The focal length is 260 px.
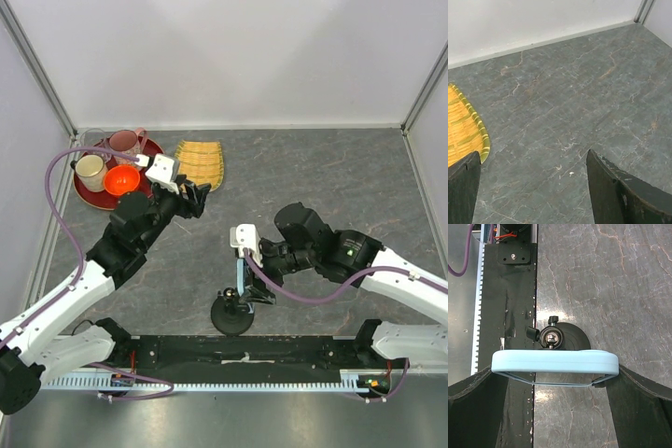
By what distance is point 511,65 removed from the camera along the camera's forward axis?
2.090 ft

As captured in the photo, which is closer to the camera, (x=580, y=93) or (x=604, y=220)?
(x=604, y=220)

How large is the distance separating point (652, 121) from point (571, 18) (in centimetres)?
36.5

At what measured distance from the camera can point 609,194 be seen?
0.11m

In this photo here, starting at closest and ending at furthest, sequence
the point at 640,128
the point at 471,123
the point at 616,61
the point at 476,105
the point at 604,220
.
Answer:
the point at 604,220 → the point at 471,123 → the point at 476,105 → the point at 640,128 → the point at 616,61

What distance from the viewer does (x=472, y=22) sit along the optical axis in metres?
0.59

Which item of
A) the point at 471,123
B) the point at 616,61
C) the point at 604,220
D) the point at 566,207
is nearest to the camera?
the point at 604,220

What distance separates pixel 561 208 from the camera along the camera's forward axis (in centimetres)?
42.5

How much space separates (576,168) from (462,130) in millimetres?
223

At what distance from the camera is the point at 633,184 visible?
9.7 centimetres

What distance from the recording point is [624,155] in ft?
1.70

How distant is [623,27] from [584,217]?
0.62 m

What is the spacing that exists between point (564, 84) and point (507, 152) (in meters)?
0.23

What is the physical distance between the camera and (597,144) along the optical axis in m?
0.53

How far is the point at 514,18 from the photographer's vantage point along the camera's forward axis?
643 millimetres

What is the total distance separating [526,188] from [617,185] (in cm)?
36.3

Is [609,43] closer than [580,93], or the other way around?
[580,93]

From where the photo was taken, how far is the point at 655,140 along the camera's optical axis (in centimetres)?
55.8

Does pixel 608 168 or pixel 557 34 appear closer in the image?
pixel 608 168

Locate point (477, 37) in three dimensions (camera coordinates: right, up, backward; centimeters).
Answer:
(-19.8, 17.7, -61.9)

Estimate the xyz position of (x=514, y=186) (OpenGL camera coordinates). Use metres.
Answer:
(-0.077, -0.127, -0.435)

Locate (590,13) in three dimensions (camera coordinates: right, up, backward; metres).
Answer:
(0.087, 0.282, -0.778)

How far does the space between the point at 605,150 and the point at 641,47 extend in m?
0.40
